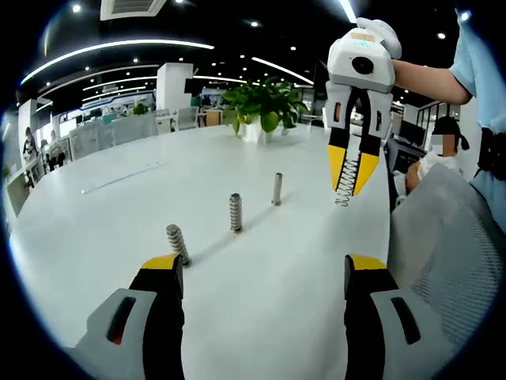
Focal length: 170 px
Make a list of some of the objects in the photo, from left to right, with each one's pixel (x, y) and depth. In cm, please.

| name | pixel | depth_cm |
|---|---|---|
| green potted plant | [141, 108] | 220.9 |
| gray mesh chair | [186, 118] | 273.5 |
| green potted plant | [259, 108] | 59.8 |
| metal screw | [276, 201] | 29.7 |

